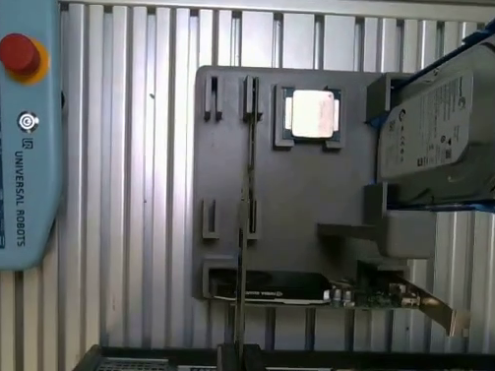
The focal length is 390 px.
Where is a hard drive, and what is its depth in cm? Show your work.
Location: (447, 153)
Endpoints: (449, 59), (449, 205)
Size in the image = 205 - 59 = 146 px
Physical size ≈ 10.1 cm
Distance = focal length · physical size / size in the image = 390 · 10.1 / 146 = 27.0 cm
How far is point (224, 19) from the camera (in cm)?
36.4
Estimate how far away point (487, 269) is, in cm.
38.5
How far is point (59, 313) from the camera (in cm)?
36.6
